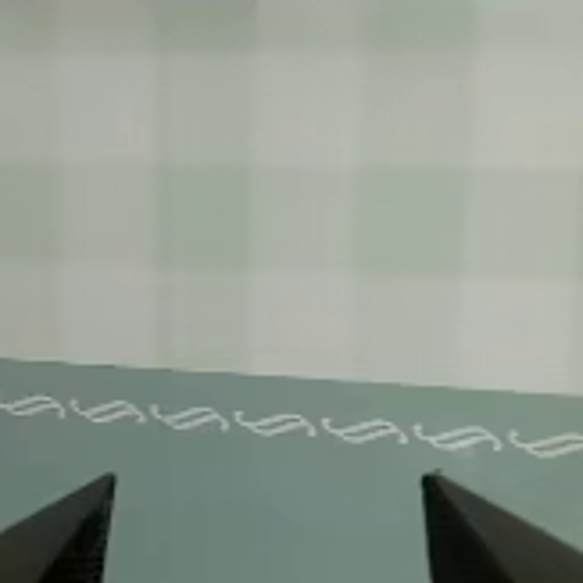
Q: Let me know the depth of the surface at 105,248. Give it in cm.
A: roughly 34.0 cm
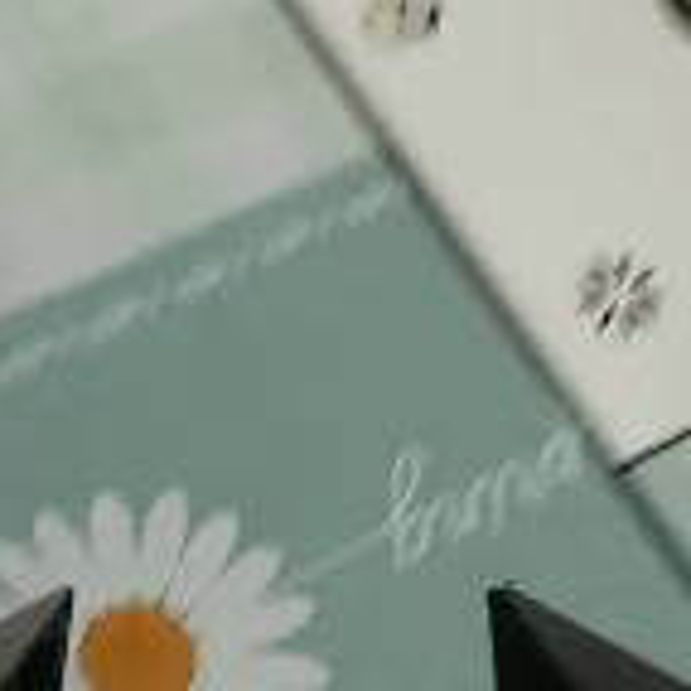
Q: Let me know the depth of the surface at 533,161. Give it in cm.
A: roughly 46.9 cm
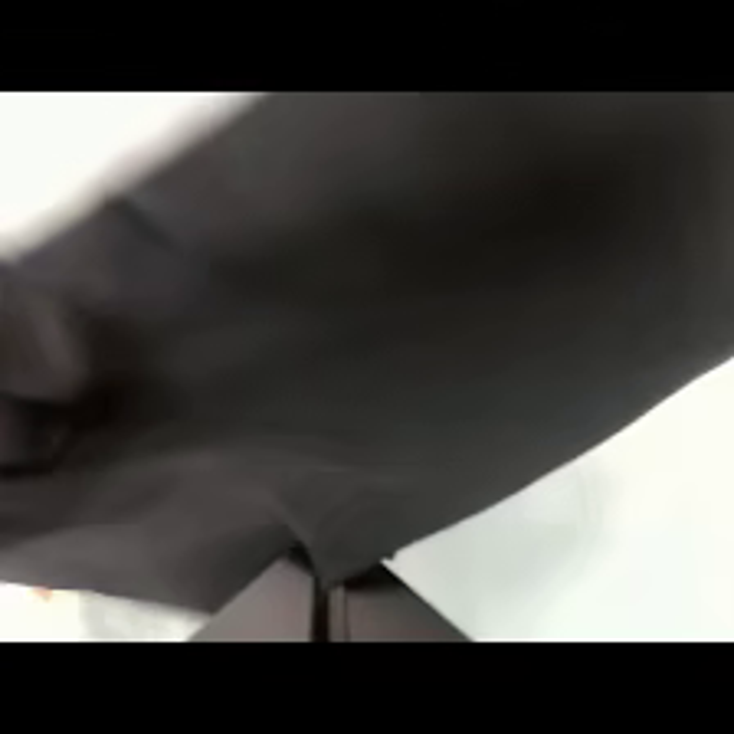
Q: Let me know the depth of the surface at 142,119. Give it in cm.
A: roughly 46.5 cm
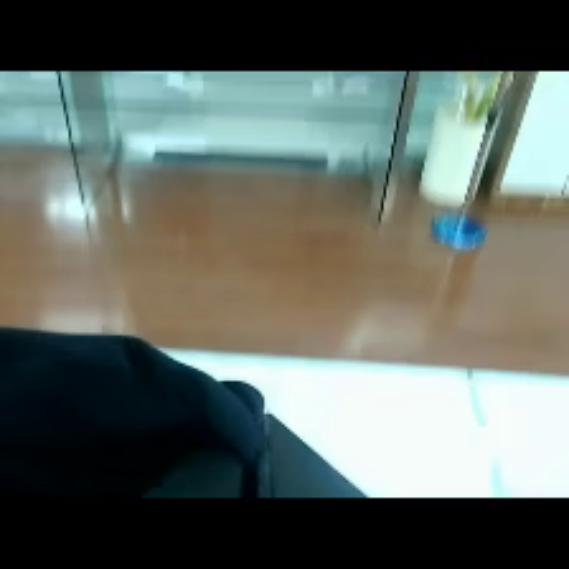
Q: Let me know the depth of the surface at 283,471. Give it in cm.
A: roughly 14.8 cm
